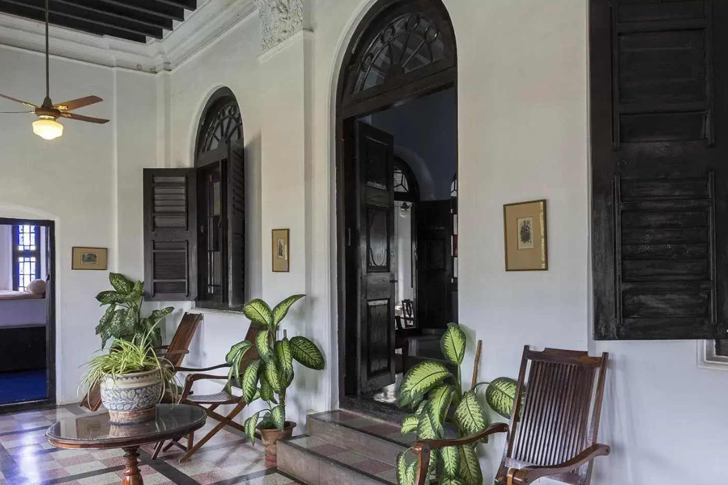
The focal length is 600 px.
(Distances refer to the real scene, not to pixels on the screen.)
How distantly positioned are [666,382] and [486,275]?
45.8 inches

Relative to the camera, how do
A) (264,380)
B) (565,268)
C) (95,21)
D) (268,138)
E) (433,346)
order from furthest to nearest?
(433,346), (95,21), (268,138), (264,380), (565,268)

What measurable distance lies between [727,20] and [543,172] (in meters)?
1.10

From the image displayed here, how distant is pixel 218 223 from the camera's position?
23.3ft

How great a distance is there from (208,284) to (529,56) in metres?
5.16

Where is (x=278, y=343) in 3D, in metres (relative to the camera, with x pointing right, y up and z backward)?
(-0.71, -0.84, -5.00)

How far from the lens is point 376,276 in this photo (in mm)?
5479

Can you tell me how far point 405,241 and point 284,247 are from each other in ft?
14.9

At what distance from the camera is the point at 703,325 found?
2.79 metres

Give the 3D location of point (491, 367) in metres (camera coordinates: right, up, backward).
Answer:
(0.78, -0.76, -3.68)

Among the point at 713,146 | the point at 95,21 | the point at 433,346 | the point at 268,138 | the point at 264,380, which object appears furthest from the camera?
the point at 433,346

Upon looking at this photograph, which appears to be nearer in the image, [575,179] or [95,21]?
[575,179]

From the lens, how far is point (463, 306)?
3934mm

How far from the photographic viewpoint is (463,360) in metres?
3.88

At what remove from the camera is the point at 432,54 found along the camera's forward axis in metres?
4.41

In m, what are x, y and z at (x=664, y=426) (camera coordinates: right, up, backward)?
(1.47, -0.90, -2.97)

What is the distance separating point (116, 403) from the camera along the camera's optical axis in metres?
3.30

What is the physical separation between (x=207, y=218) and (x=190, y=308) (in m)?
1.16

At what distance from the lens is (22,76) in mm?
7270

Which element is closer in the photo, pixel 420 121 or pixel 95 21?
pixel 95 21

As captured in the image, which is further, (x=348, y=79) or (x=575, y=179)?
(x=348, y=79)

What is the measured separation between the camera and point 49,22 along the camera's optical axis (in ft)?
23.7

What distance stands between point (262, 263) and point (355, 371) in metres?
1.52
